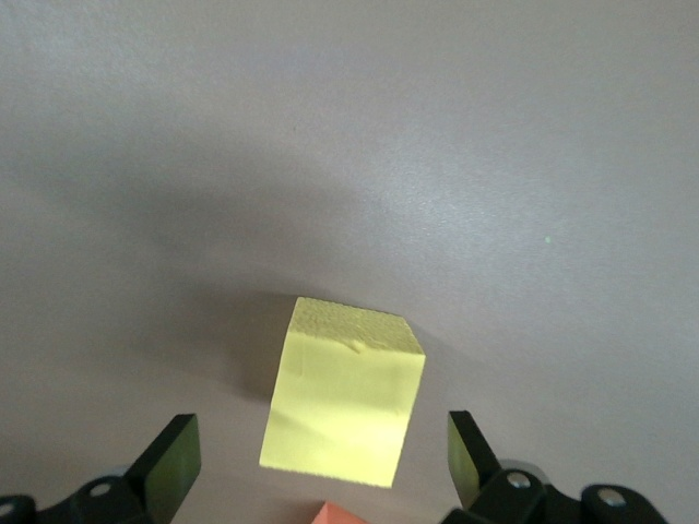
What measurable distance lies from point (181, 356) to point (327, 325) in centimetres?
9.4

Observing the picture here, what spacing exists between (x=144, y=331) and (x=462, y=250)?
17.5cm

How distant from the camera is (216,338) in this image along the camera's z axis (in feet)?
0.746

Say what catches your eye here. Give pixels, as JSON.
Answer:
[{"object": "orange block", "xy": [339, 513]}]

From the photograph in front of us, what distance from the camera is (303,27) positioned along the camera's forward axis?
0.204 m

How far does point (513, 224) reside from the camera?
22.3 cm

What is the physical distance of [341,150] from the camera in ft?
0.703

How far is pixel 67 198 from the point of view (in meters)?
0.213

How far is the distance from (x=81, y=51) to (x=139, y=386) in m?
0.173

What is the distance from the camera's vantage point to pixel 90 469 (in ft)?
0.778

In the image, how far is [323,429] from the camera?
6.87 inches

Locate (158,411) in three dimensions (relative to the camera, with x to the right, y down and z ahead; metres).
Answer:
(-0.107, 0.082, 0.233)

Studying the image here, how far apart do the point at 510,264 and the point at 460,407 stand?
0.085m

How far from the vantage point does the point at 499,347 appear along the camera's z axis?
234mm

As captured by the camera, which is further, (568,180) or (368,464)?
(568,180)

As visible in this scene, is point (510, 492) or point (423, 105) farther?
point (423, 105)

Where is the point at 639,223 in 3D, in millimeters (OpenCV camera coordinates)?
(155, -22, 225)

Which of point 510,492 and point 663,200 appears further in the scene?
point 663,200
